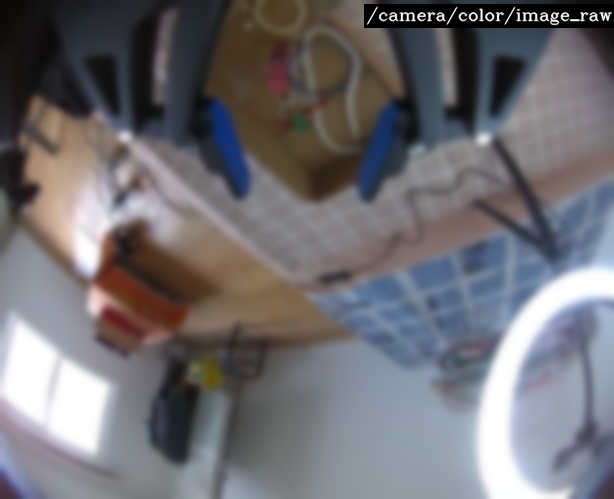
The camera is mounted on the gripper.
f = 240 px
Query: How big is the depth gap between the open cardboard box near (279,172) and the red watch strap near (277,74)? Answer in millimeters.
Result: Roughly 99 millimeters
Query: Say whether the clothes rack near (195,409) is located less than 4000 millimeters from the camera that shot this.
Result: Yep
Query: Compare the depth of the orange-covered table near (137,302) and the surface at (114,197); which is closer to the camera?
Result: The surface at (114,197)
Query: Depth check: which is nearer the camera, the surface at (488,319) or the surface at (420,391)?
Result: The surface at (488,319)
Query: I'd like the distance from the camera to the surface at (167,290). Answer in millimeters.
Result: Roughly 1472 millimeters
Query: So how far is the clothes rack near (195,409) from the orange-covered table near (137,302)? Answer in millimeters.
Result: Roughly 1152 millimeters
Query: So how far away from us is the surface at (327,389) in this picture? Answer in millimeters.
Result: Roughly 1534 millimeters
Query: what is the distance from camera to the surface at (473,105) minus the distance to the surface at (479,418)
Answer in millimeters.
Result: Roughly -77 millimeters
